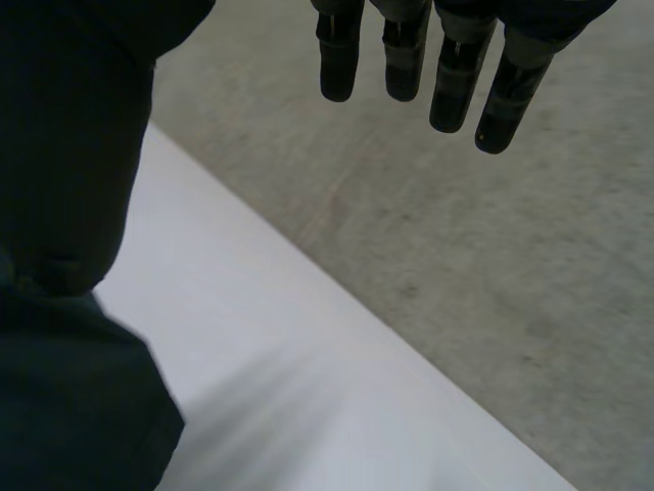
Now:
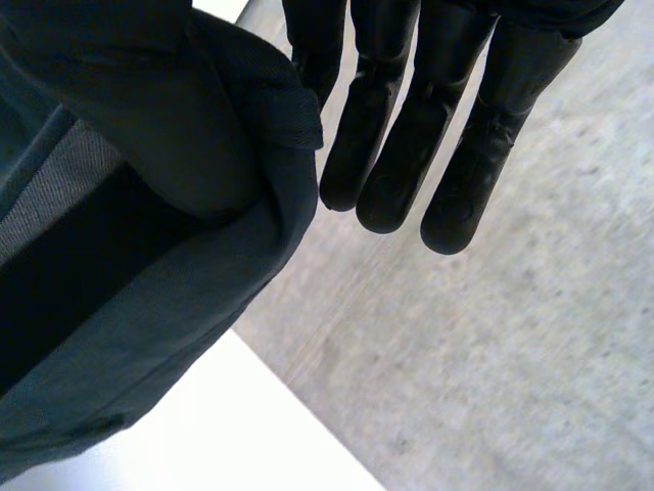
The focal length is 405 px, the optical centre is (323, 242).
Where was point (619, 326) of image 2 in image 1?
[632, 161]
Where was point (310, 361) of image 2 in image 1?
[318, 220]
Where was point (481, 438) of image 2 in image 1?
[486, 278]
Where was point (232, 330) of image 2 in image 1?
[238, 197]
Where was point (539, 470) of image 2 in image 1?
[538, 302]
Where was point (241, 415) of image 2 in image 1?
[256, 265]
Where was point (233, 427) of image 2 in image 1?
[249, 273]
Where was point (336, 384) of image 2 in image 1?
[345, 239]
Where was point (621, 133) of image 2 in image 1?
out of view
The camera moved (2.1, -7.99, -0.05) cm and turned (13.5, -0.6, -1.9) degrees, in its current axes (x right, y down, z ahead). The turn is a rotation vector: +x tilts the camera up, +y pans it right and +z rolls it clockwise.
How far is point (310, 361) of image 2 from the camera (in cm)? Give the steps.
Same point in image 1: (318, 220)
Lens distortion: small
Corrected for the turn = (318, 220) rotated by (-13.5, 0.6, 1.9) degrees = (321, 316)
Shift in y = 316 − 361 = -45 px
Pixels from centre = 316 − 242 = 74 px
Depth = (focal length × move down − pixels from centre × move ahead) ÷ shift = (405 × (-7.99) − 74 × (-0.05)) ÷ (-45) = (-3235.95 − (-3.7)) ÷ (-45) = -3232.25 ÷ (-45) = 71.8 cm
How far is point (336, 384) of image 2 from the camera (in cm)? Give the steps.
Same point in image 1: (345, 239)
Lens distortion: small
Corrected for the turn = (345, 239) rotated by (-13.5, 0.6, 1.9) degrees = (348, 337)
Shift in y = 337 − 384 = -47 px
Pixels from centre = 337 − 242 = 95 px
Depth = (focal length × move down − pixels from centre × move ahead) ÷ shift = (405 × (-7.99) − 95 × (-0.05)) ÷ (-47) = (-3235.95 − (-4.75)) ÷ (-47) = -3231.2 ÷ (-47) = 68.7 cm
